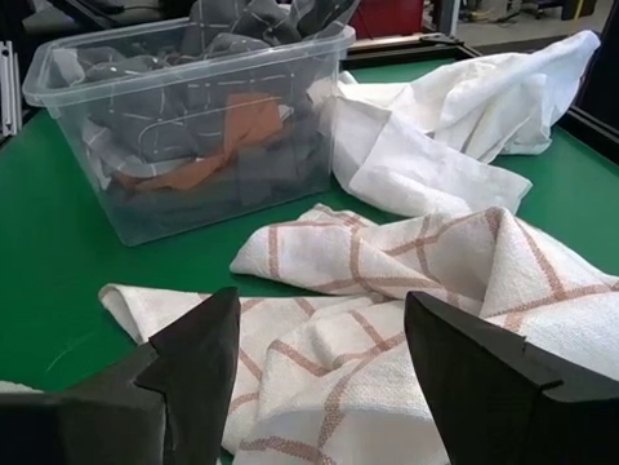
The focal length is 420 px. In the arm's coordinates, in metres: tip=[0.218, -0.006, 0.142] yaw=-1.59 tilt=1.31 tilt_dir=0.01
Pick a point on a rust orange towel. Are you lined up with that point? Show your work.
Rust orange towel: pixel (243, 129)
Spot straight below the gripper: below the picture
Error right in the picture ≈ -0.047 m
Error up in the picture ≈ 0.254 m
Picture right, in the arm's axes = (cos(yaw), sin(yaw)) = (cos(-1.59), sin(-1.59)) = (-0.019, -1.000)
Picture up, in the arm's axes = (-sin(yaw), cos(yaw)) = (1.000, -0.019)
Move = error right × picture right + error up × picture up = -0.047 × (-0.019, -1.000) + 0.254 × (1.000, -0.019) = (0.255, 0.042) m
Target = tip + move = (0.218, -0.006) + (0.255, 0.042) = (0.473, 0.036) m
Length of the move = √(0.255² + 0.042²) = 0.258 m
Lined up (within 0.02 m)? 0.258 ≥ 0.02, so no
